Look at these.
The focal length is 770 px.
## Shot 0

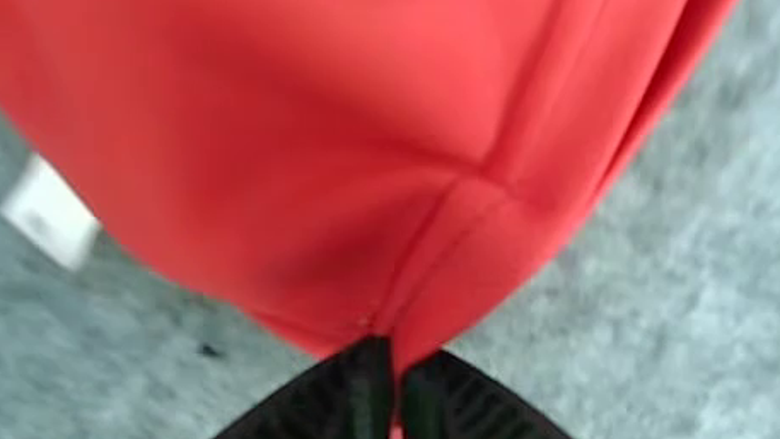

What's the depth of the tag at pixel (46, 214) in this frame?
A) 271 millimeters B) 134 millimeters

B

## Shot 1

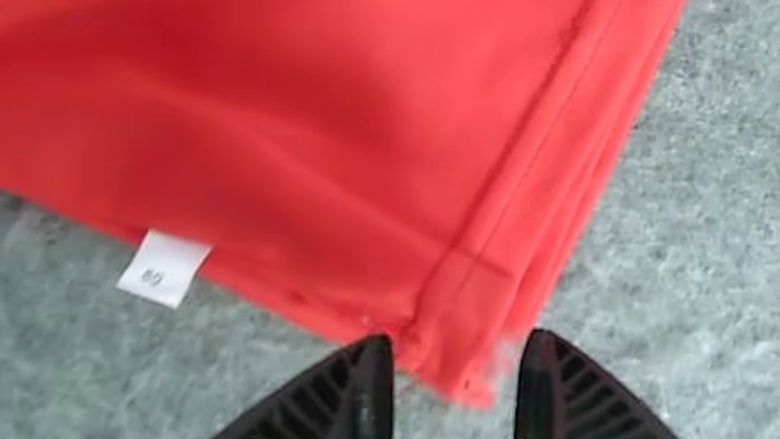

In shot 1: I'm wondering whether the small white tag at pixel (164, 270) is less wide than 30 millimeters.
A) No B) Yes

B

